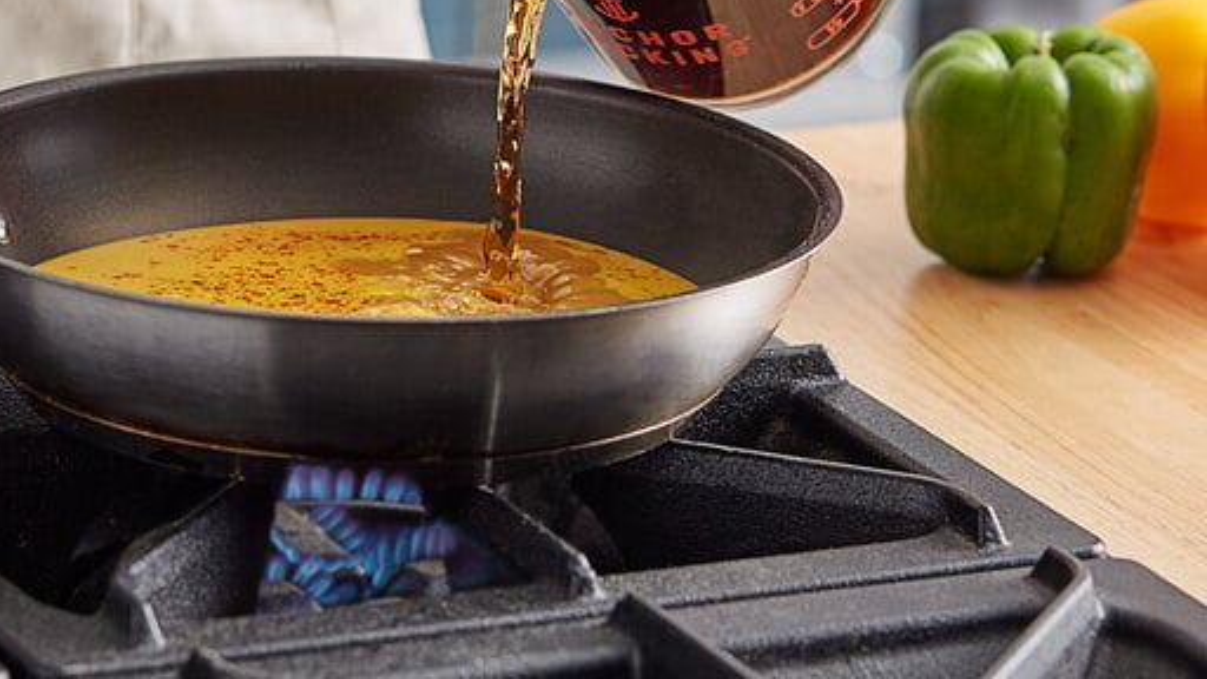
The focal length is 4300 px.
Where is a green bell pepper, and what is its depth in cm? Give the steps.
Location: (1029, 147)
Endpoints: (937, 253), (1123, 36)
Size in pixels = sqrt((1123 - 937)**2 + (253 - 36)**2) = 286 px
True size ~ 8.6 cm
Distance = focal length * true size / size in pixels = 4300 * 8.6 / 286 = 129.3 cm
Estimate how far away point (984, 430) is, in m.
1.14
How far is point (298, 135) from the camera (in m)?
1.18
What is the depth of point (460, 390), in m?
0.98
